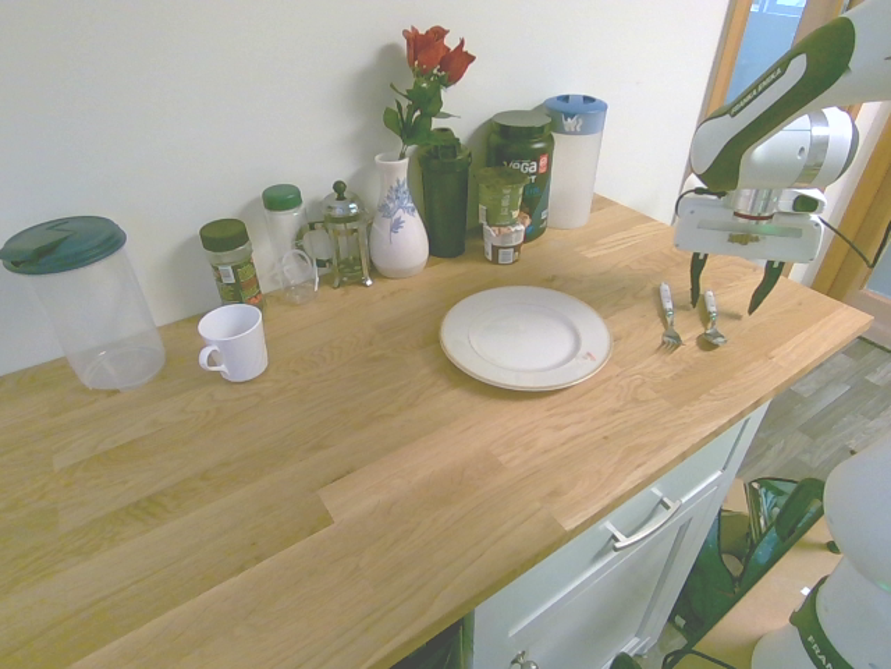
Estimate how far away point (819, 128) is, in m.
0.63
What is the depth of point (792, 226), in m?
0.78
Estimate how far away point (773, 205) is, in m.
0.76
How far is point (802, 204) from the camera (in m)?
0.75
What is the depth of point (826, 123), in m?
0.63
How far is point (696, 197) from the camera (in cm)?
81.8
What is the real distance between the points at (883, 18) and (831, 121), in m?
0.20
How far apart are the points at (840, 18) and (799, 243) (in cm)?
37.6
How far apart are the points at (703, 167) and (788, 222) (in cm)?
21.0
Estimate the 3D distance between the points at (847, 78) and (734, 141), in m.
0.14
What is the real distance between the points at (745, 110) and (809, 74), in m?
0.09
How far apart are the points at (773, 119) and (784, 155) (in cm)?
10.0
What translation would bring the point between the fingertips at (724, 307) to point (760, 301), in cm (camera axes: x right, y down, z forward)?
3.9, -0.7, -3.4
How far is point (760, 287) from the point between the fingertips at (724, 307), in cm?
6.2
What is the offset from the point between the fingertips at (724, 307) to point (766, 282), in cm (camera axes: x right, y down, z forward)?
3.8, -3.6, -5.2
